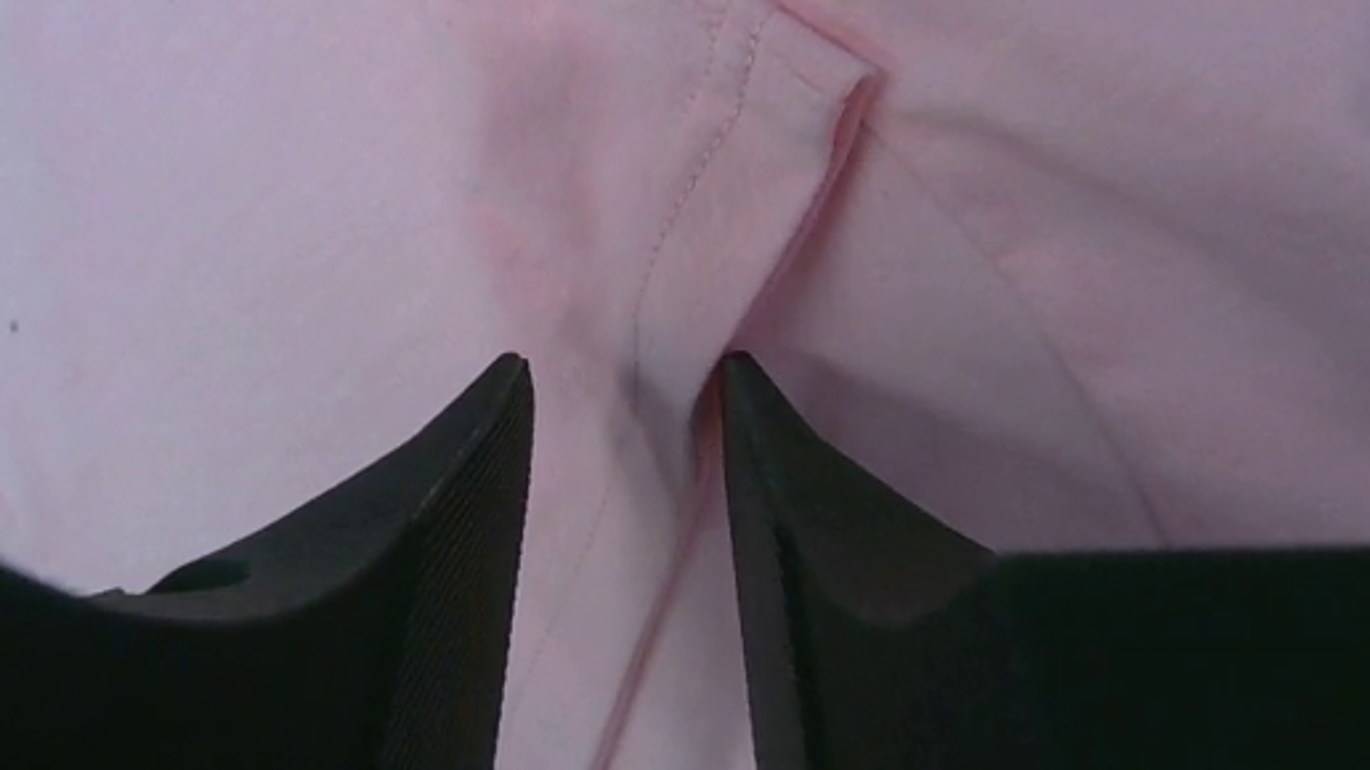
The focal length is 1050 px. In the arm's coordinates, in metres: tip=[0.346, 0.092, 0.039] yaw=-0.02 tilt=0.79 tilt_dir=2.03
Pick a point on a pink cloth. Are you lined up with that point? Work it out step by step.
Pink cloth: at (888, 22)
Going straight down, the gripper lands at: (659, 354)
Error right in the image ≈ 0.033 m
Error up in the image ≈ 0.050 m
Image right, in the arm's axes = (cos(yaw), sin(yaw)) = (cos(-0.02), sin(-0.02)) = (1.000, -0.020)
Image up, in the arm's axes = (-sin(yaw), cos(yaw)) = (0.020, 1.000)
Move = error right · image right + error up · image up = 0.033 · (1.000, -0.020) + 0.050 · (0.020, 1.000) = (0.034, 0.049) m
New position = tip + move = (0.346, 0.092) + (0.034, 0.049) = (0.380, 0.141) m
Length of the move = √(0.034² + 0.049²) = 0.060 m
Lined up (within 0.02 m)? 0.060 ≥ 0.02, so no
